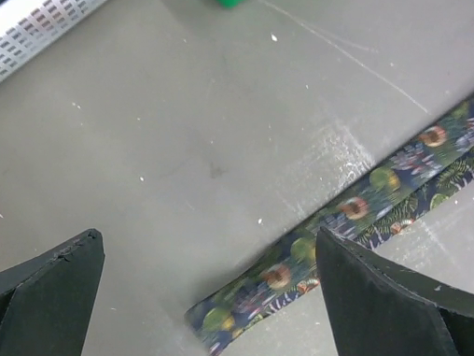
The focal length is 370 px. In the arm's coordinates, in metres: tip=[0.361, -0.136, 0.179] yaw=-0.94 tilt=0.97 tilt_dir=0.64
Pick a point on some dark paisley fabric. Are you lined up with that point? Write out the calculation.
Dark paisley fabric: at (456, 148)
Spot straight below the gripper: (213, 232)
Error right in the image ≈ 0.208 m
Error up in the image ≈ 0.070 m
Image right, in the arm's axes = (cos(yaw), sin(yaw)) = (cos(-0.94), sin(-0.94)) = (0.590, -0.808)
Image up, in the arm's axes = (-sin(yaw), cos(yaw)) = (0.808, 0.590)
Move = error right × image right + error up × image up = 0.208 × (0.590, -0.808) + 0.070 × (0.808, 0.590) = (0.179, -0.127) m
Goal = tip + move = (0.361, -0.136) + (0.179, -0.127) = (0.540, -0.263) m
Length of the move = √(0.179² + (-0.127)²) = 0.219 m
Lined up (within 0.02 m)? 0.219 ≥ 0.02, so no
